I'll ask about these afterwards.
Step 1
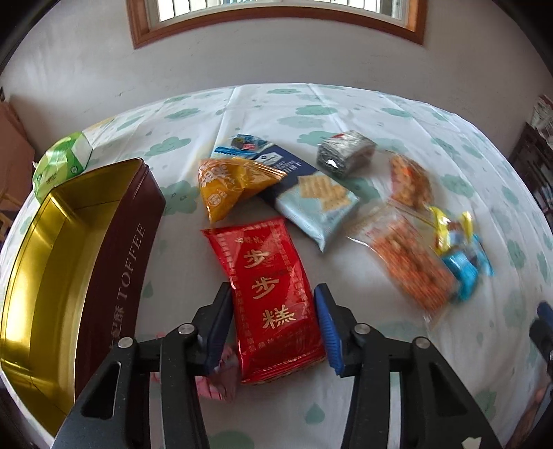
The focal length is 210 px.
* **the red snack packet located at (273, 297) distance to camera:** 10.4 cm
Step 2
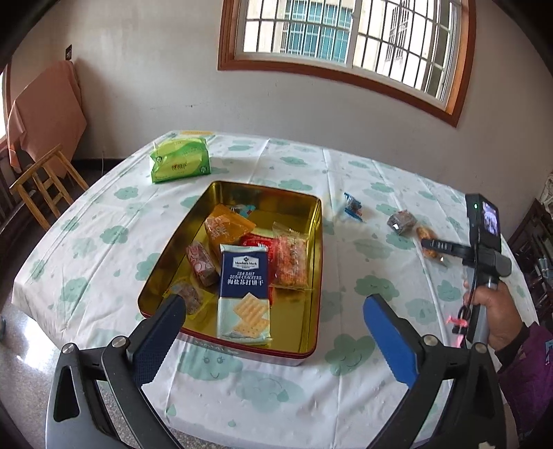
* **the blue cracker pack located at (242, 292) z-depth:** 22.2 cm
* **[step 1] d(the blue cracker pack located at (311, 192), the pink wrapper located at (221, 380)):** 14.1 cm
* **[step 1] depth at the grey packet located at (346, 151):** 18.1 cm
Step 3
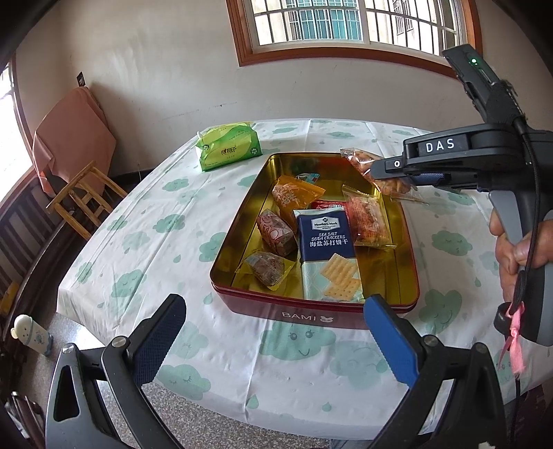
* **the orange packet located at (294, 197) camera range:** 26.3 cm
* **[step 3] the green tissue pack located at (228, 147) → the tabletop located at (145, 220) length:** 22.0 cm
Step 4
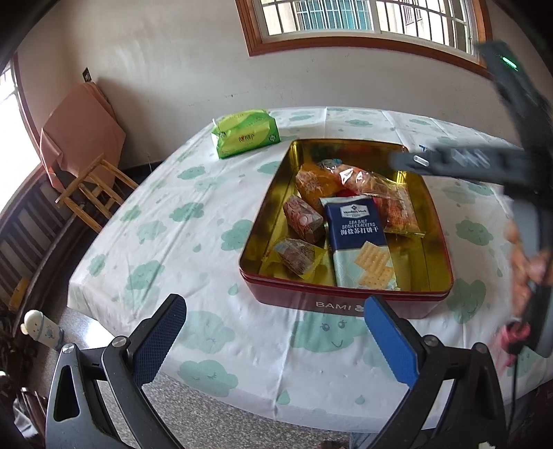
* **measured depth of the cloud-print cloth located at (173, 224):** 30.3 cm
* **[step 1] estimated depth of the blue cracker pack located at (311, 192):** 16.4 cm
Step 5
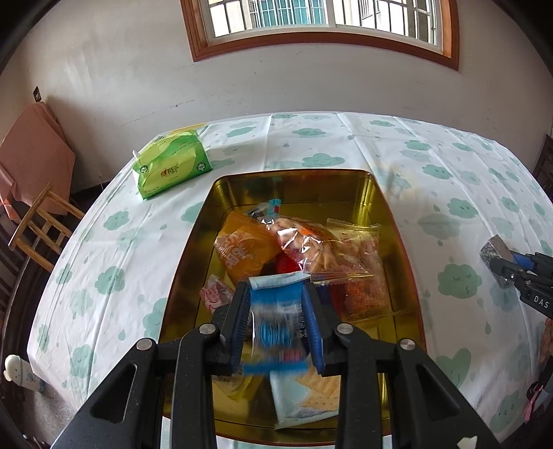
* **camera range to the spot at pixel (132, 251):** 24.5 cm
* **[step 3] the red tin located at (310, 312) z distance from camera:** 15.9 cm
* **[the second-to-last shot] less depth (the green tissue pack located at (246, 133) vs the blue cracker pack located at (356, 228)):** The blue cracker pack
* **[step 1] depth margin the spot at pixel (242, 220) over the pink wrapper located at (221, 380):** 8.8 cm
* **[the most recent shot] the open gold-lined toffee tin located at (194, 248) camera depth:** 18.0 cm
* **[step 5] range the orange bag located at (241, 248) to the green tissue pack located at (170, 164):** 22.5 cm
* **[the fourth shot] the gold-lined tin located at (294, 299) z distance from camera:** 16.9 cm
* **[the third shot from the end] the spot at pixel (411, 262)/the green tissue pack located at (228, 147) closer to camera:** The spot at pixel (411, 262)
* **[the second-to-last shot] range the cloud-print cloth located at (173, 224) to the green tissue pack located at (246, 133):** 23.0 cm
